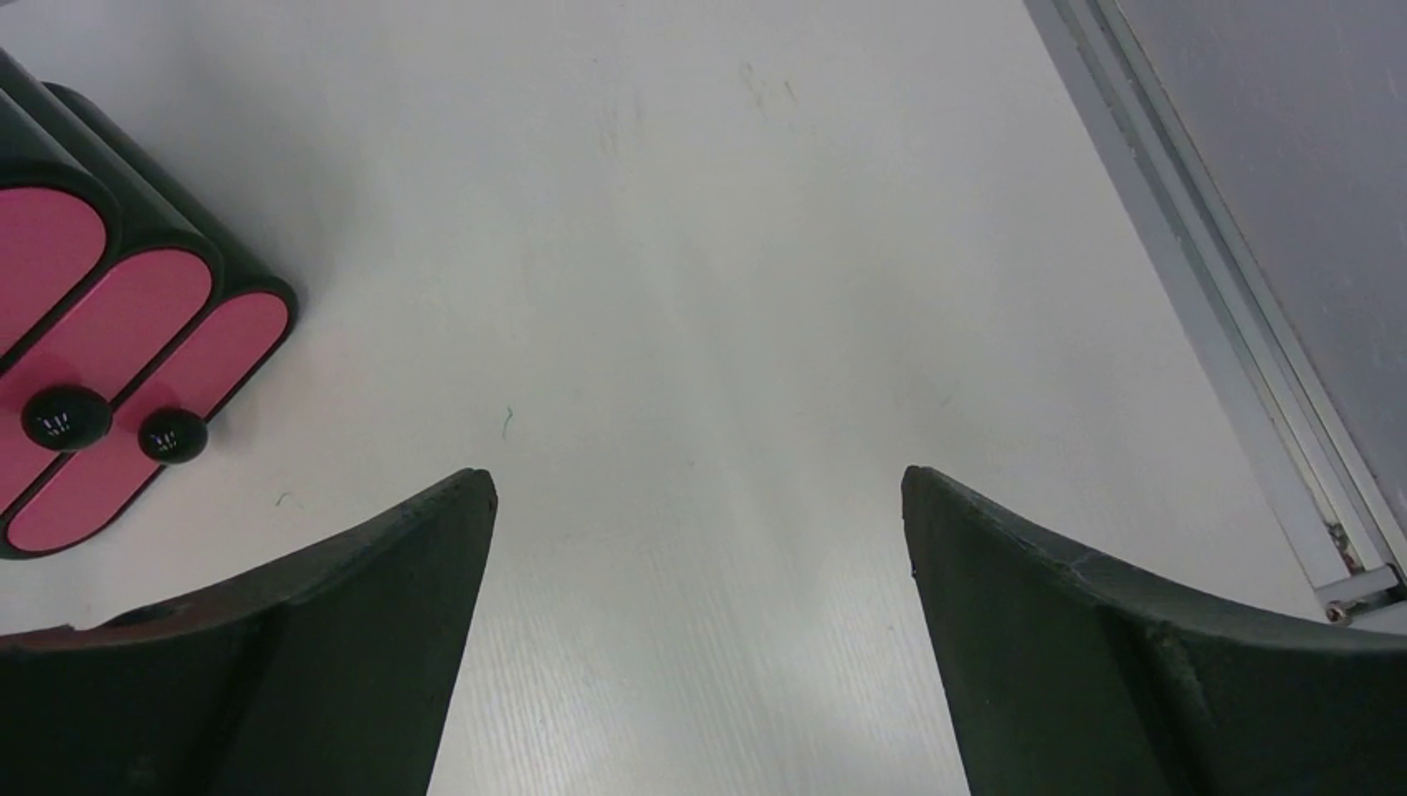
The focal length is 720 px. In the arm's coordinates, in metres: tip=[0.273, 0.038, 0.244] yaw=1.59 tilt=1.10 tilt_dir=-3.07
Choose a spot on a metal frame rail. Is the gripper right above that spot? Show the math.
Metal frame rail: at (1230, 332)
Going straight down, the gripper lands at: (740, 526)
Error right in the picture ≈ 0.265 m
Error up in the picture ≈ 0.103 m
Picture right, in the arm's axes = (cos(yaw), sin(yaw)) = (cos(1.59), sin(1.59)) = (-0.019, 1.000)
Picture up, in the arm's axes = (-sin(yaw), cos(yaw)) = (-1.000, -0.019)
Move = error right · picture right + error up · picture up = 0.265 · (-0.019, 1.000) + 0.103 · (-1.000, -0.019) = (-0.108, 0.263) m
Target = tip + move = (0.273, 0.038) + (-0.108, 0.263) = (0.165, 0.301) m
Distance to move = √((-0.108)² + 0.263²) = 0.284 m
Lined up (within 0.02 m)? 0.284 ≥ 0.02, so no
